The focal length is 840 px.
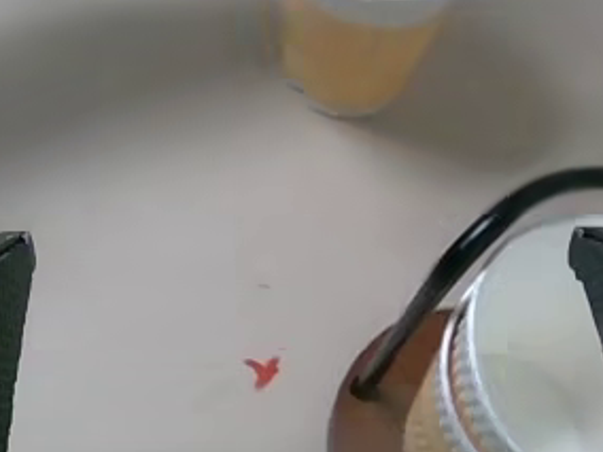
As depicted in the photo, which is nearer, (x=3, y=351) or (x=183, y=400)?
(x=3, y=351)

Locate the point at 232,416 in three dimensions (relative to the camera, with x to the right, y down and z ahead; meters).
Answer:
(-0.025, 0.068, 0.303)

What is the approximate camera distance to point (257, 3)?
1.258 feet

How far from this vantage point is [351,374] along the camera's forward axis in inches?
12.21

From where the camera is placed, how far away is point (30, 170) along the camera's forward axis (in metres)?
0.333

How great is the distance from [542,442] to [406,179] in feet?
0.576

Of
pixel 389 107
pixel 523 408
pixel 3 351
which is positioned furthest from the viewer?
pixel 389 107

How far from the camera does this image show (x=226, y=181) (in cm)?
34.4

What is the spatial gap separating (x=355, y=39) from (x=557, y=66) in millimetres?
126

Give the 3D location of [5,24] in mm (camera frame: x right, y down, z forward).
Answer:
(-132, -90, 361)

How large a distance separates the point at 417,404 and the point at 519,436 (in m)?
0.075

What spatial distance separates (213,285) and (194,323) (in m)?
0.017

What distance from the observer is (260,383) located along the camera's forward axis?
1.018 feet

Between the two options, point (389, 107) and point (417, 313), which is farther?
point (389, 107)

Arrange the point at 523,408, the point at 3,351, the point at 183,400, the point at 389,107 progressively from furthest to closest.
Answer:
the point at 389,107
the point at 183,400
the point at 523,408
the point at 3,351

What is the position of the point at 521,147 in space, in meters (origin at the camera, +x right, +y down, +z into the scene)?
(0.094, -0.034, 0.370)

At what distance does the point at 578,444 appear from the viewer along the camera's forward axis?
0.194 meters

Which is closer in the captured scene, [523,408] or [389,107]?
[523,408]

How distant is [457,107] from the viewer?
375 millimetres

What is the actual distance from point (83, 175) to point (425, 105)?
0.151 metres

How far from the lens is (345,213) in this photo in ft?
1.134

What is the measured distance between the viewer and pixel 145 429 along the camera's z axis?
29.7 centimetres

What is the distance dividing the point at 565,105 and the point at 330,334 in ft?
0.505
